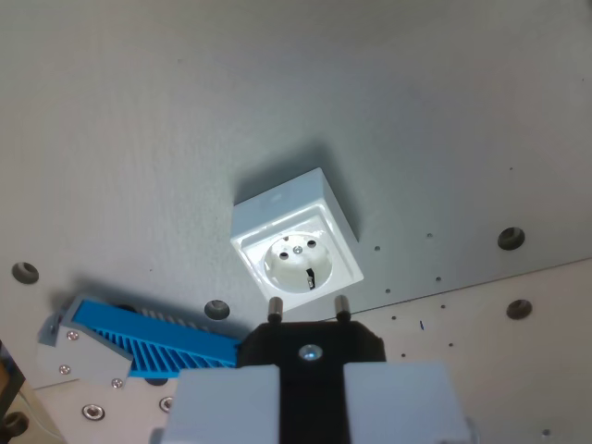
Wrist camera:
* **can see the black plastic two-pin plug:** Yes.
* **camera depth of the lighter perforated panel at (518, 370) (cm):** 43
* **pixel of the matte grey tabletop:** (185, 111)
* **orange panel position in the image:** Orange panel not visible.
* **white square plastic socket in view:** Yes.
